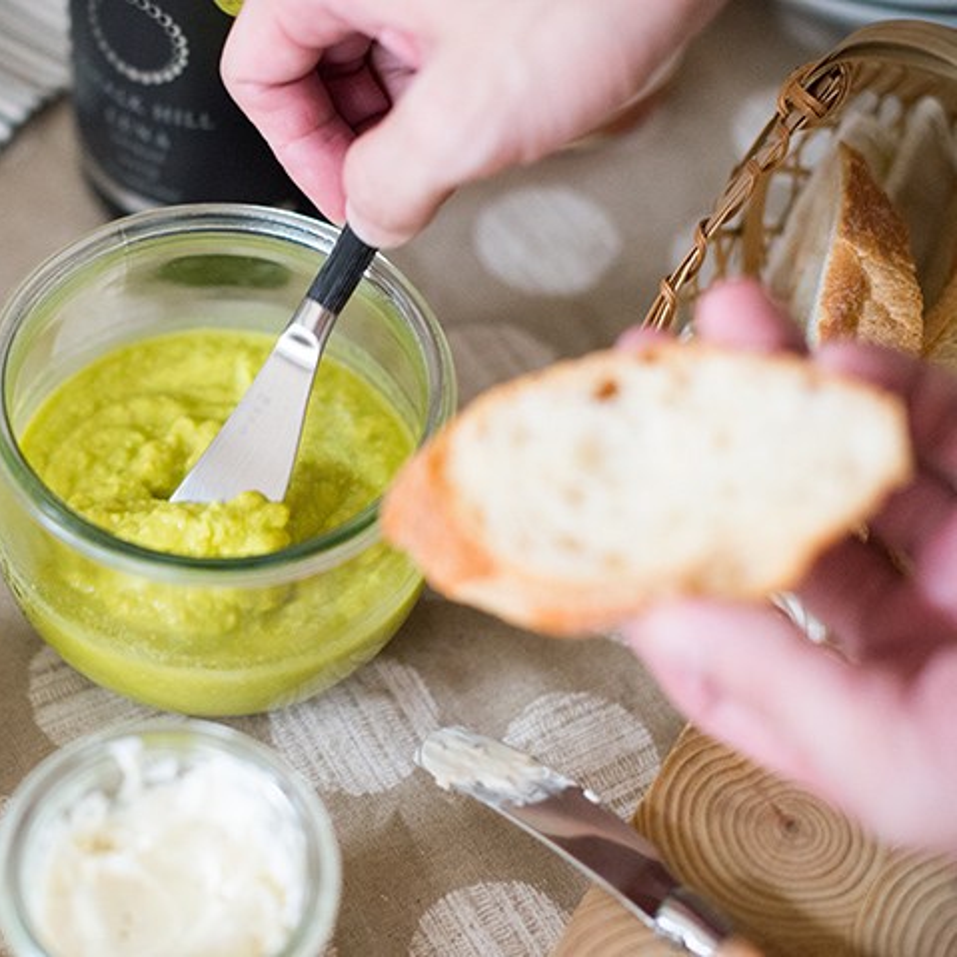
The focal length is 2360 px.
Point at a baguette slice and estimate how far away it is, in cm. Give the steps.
Location: (646, 482)
Edges: (382, 526), (906, 438)
Span in the image = sqrt((906 - 382)^2 + (526 - 438)^2) = 531 px
Actual span ≈ 10.2 cm
Distance = focal length * actual span / span in the image = 2360 * 10.2 / 531 = 45.3 cm
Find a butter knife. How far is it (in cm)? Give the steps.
Location: (278, 392)
Edges: (220, 500), (360, 240)
Span in the image = sqrt((360 - 220)^2 + (500 - 240)^2) = 295 px
Actual span ≈ 6.9 cm
Distance = focal length * actual span / span in the image = 2360 * 6.9 / 295 = 55.2 cm
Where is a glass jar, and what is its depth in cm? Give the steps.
Location: (182, 596)
Edges: (190, 208), (210, 712)
Span in the image = sqrt((210 - 190)^2 + (712 - 208)^2) = 504 px
Actual span ≈ 11.7 cm
Distance = focal length * actual span / span in the image = 2360 * 11.7 / 504 = 54.8 cm
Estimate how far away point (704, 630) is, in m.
0.43
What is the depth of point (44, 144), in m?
0.69
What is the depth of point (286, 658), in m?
0.54
